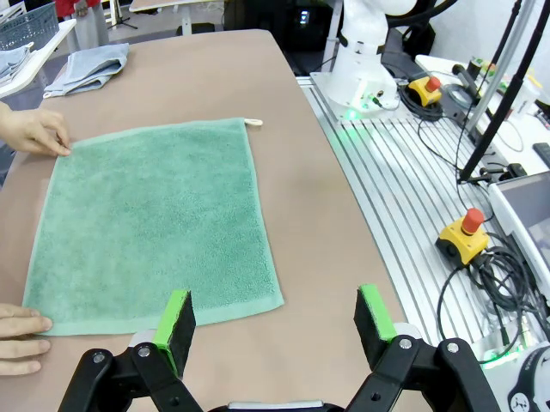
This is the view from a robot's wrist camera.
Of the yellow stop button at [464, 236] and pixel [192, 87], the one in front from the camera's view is the yellow stop button at [464, 236].
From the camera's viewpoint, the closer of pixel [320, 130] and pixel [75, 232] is pixel [75, 232].
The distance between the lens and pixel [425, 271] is 52.7 centimetres.
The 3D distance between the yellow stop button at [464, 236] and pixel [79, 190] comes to 65.8 centimetres.
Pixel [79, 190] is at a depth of 41.2 centimetres.
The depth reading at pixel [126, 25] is 268.5 centimetres.
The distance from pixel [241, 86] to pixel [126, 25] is 313.9 centimetres.
